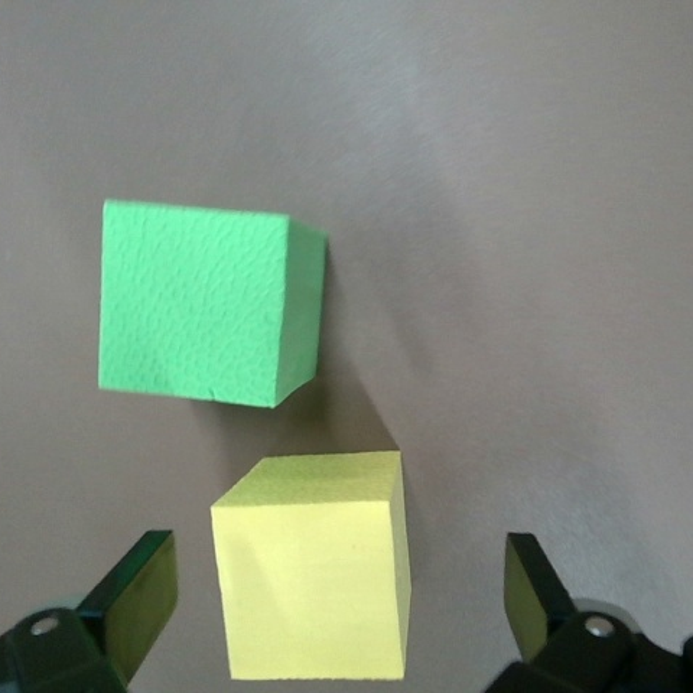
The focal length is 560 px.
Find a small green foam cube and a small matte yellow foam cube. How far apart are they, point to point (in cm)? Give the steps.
Small green foam cube: pixel (207, 306), depth: about 17.5 cm
Small matte yellow foam cube: pixel (315, 566), depth: about 18.4 cm
Offset across the image: about 9.1 cm
Depth offset = 18.4 - 17.5 = 0.9 cm
Straight-line distance = sqrt(offset across the image^2 + depth offset^2) = sqrt(9.1^2 + 0.9^2) = 9.1 cm
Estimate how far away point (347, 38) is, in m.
0.218
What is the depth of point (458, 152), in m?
0.220
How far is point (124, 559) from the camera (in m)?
0.131
